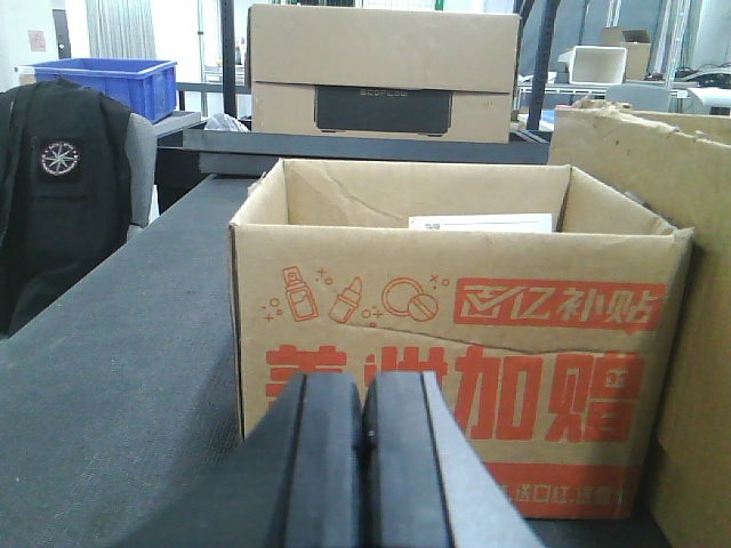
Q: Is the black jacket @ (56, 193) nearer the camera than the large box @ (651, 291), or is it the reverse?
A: large box
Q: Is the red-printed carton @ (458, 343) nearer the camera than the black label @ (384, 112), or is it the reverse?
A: red-printed carton
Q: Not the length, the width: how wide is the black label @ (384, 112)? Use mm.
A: 80
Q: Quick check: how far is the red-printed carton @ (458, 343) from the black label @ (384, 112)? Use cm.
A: 85.0
